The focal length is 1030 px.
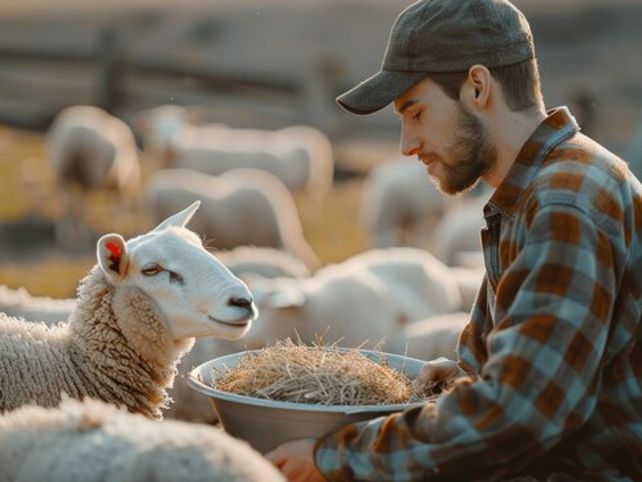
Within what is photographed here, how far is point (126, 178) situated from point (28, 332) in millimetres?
11182

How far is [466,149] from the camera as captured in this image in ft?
9.13

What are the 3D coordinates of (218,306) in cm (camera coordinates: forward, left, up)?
(358, 36, -23)

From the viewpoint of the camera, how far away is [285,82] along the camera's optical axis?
19930mm

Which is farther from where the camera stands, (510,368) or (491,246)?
(491,246)

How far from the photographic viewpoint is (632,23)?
40074 mm

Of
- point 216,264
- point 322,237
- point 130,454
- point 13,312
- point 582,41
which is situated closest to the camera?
point 130,454

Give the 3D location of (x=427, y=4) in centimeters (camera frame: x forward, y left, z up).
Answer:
(281, -29, 64)

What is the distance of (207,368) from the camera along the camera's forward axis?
10.6ft

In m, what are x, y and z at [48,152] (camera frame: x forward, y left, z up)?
(16.40, 4.34, 1.41)

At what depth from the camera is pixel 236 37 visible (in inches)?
1587

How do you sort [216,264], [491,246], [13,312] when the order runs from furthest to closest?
[13,312] > [216,264] > [491,246]

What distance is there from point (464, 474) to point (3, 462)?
3.79 ft

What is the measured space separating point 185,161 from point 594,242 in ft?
43.9

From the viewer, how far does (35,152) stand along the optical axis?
1753 centimetres

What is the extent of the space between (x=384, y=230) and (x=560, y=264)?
35.3 feet

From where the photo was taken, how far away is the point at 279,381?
300cm

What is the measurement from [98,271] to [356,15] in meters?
39.8

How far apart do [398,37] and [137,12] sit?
38826 mm

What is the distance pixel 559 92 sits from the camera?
106ft

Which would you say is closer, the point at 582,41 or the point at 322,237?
the point at 322,237

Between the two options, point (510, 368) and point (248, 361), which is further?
point (248, 361)

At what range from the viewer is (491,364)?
2.42 metres
